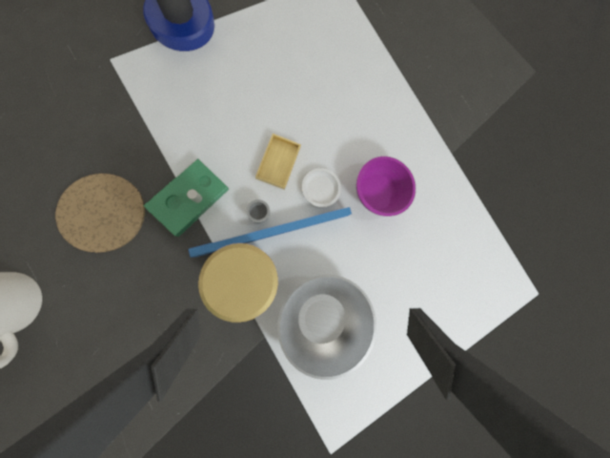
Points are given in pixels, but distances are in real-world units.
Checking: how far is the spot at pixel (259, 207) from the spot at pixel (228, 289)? 0.15 metres
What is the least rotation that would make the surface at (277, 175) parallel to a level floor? 0 deg
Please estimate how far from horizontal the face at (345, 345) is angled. 47 deg
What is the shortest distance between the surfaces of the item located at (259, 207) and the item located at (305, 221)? 0.01 metres
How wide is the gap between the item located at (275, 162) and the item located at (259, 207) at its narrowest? 0.03 metres
